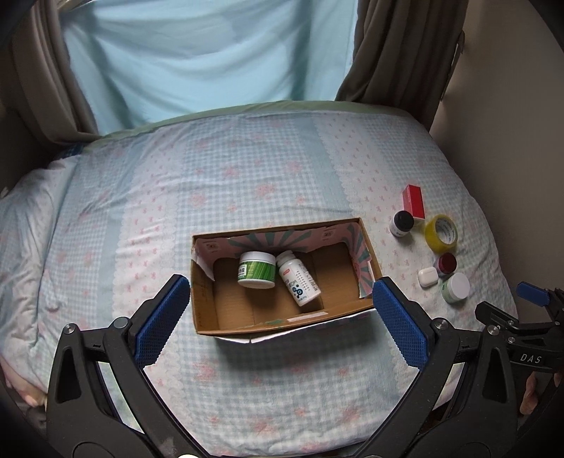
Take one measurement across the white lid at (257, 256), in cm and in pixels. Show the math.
Physical size ~ 6.4 cm
Edges: (240, 256), (275, 258)
Size in pixels = sqrt((275 - 240)**2 + (258 - 256)**2) = 35 px
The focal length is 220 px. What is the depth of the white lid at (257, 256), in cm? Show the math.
Depth = focal length * physical size / size in pixels = 220 * 6.4 / 35 = 40.2 cm
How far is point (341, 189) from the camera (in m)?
0.537
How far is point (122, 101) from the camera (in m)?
0.738
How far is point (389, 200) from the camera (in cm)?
52.7
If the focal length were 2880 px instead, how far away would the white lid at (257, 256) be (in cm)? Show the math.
Depth = focal length * physical size / size in pixels = 2880 * 6.4 / 35 = 526.6 cm
